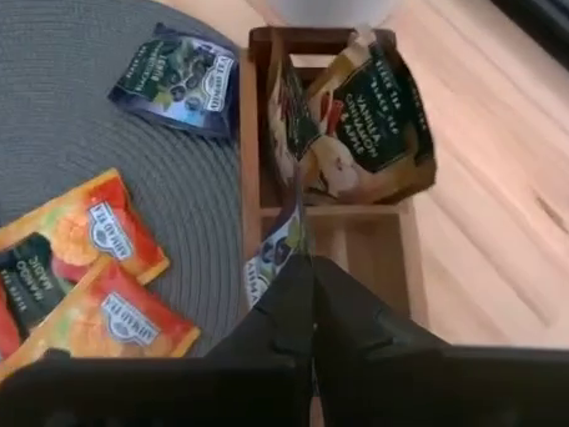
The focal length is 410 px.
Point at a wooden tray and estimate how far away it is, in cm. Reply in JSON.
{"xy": [363, 234], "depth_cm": 20.4}
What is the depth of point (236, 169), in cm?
23.3
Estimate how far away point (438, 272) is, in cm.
22.4
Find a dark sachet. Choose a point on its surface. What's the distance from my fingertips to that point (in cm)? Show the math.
Where the fingertips would meet: pixel (309, 273), depth ≈ 10.9 cm
Dark sachet: pixel (177, 88), depth ≈ 23.7 cm
Forward = object depth - fingertip depth = 23.7 - 10.9 = 12.8 cm
Right of the fingertips ≈ -6.5 cm
Down from the fingertips ≈ -8.7 cm
Total distance = √(forward² + right² + down²) = √(12.8² + (-6.5)² + (-8.7)²) = 16.8 cm
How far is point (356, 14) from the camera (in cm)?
23.9
